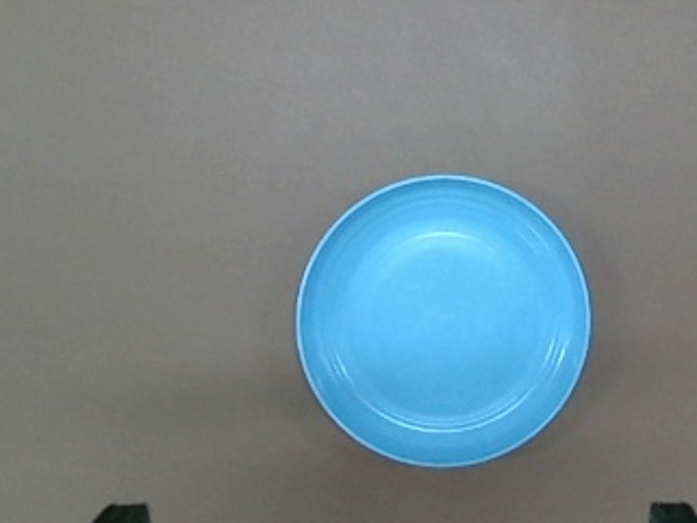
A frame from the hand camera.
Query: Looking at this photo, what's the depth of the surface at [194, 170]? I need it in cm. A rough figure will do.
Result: 59 centimetres
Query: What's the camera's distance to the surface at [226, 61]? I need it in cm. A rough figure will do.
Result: 59 centimetres
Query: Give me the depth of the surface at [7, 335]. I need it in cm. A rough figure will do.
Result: 61 centimetres
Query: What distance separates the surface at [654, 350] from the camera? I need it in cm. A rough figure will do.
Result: 58 centimetres
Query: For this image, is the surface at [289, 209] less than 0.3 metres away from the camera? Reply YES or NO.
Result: NO
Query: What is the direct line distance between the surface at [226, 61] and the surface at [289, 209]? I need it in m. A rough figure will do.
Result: 0.11 metres
